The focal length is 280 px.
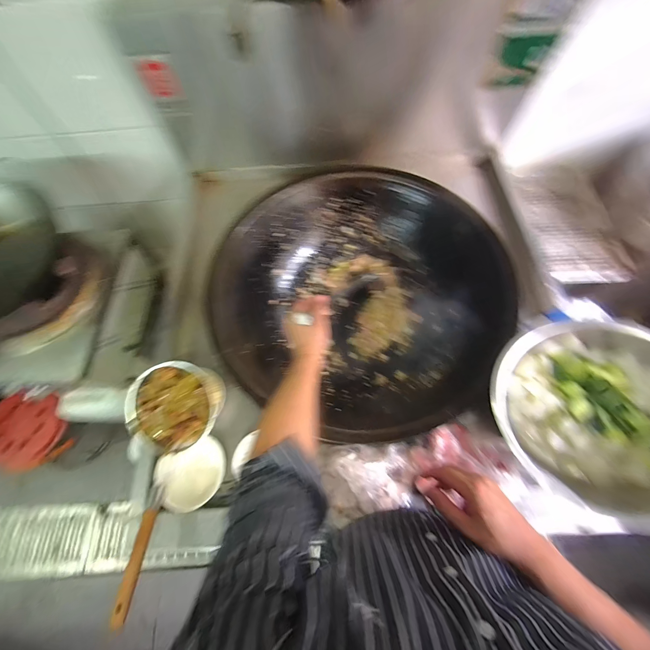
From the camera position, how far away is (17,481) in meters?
1.315

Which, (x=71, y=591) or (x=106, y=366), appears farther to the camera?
(x=71, y=591)

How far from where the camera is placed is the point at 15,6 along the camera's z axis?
2.328ft

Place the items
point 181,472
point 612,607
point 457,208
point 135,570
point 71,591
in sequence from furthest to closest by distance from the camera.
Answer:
1. point 71,591
2. point 457,208
3. point 181,472
4. point 135,570
5. point 612,607

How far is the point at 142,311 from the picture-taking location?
1.058 metres

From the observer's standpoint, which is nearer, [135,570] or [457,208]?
[135,570]

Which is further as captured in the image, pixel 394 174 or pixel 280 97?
pixel 280 97

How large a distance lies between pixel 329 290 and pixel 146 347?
73.4 cm

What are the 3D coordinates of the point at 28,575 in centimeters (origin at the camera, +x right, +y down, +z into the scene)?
(-129.9, 109.4, 122.9)

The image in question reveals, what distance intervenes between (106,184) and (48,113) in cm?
22.1

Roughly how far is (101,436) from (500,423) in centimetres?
176.4

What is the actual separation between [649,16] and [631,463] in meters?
1.541

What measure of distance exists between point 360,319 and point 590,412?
2.078 feet

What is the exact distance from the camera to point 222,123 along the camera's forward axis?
1.258 metres

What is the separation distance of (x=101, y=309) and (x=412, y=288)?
3.521 ft

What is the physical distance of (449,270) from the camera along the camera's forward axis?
96.3 cm

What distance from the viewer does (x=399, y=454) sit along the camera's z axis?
0.611 m

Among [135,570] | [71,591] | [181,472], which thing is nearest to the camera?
[135,570]

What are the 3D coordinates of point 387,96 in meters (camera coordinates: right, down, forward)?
(0.265, -0.960, 1.182)

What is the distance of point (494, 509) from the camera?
357 mm

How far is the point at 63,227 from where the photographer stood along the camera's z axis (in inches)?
37.46

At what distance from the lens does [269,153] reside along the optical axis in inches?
55.19

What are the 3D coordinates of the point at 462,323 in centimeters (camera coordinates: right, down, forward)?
(38.3, -0.5, 78.1)
